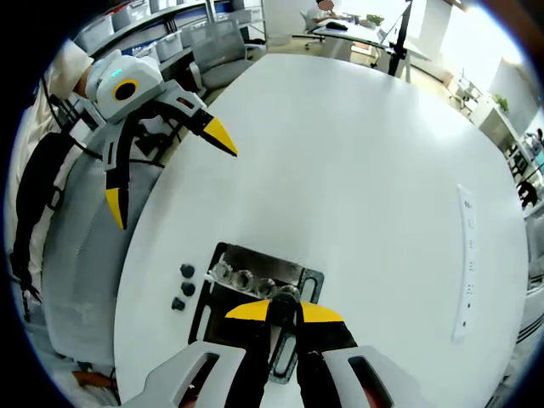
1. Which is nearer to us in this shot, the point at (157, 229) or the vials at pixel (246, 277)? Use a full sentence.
Comparing how far the point at (157, 229) and the vials at pixel (246, 277) are from the camera, the nearer is the vials at pixel (246, 277).
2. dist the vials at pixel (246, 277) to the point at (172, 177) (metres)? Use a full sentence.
As the crow flies, the vials at pixel (246, 277) to the point at (172, 177) is 0.226 metres.
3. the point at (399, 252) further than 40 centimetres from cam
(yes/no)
no
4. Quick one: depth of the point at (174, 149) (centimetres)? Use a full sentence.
The point at (174, 149) lies at roughly 122.1 centimetres from the camera.
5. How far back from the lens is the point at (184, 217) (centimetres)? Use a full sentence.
Along the camera's viewing axis, the point at (184, 217) is 24.0 centimetres out.
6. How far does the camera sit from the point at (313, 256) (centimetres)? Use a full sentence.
Along the camera's viewing axis, the point at (313, 256) is 21.0 centimetres out.
